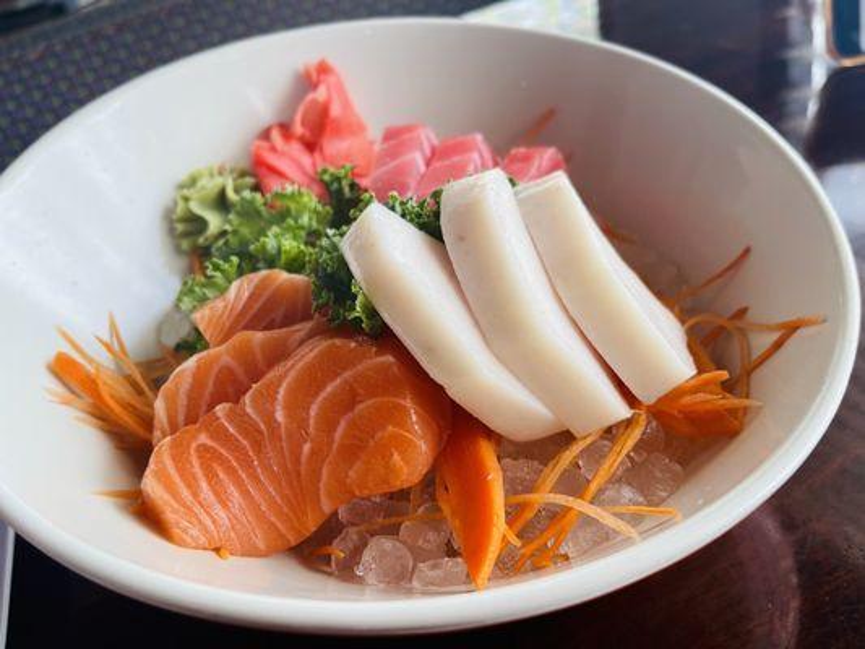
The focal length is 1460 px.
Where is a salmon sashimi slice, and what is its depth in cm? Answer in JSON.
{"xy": [297, 446], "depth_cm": 31.0}
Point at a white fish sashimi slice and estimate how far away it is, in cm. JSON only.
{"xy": [523, 305], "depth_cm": 30.6}
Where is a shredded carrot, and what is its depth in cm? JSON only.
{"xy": [588, 494], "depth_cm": 30.4}
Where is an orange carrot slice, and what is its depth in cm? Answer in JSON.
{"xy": [473, 494], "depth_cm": 30.0}
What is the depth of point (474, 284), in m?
0.313
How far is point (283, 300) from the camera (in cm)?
34.9
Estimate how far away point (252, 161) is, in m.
0.425
